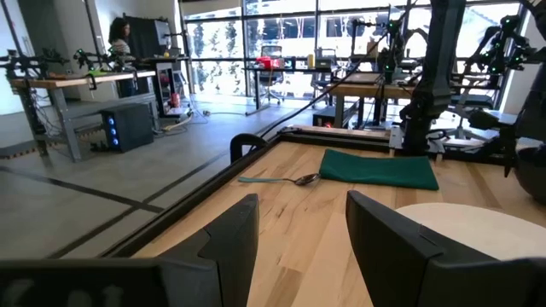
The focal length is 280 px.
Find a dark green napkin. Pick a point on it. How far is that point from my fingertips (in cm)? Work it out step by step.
Where the fingertips would meet: at (301, 204), depth ≈ 11.0 cm
Dark green napkin: at (398, 171), depth ≈ 58.0 cm
Forward = object depth − fingertip depth = 58.0 − 11.0 = 47.0 cm
Right of the fingertips ≈ 24.9 cm
Down from the fingertips ≈ 1.3 cm
Straight-line distance = √(forward² + right² + down²) = √(47.0² + 24.9² + 1.3²) = 53.2 cm
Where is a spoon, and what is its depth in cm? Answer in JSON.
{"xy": [305, 179], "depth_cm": 56.0}
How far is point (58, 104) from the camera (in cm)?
288.7
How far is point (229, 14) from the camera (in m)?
4.750
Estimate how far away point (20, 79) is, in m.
2.952
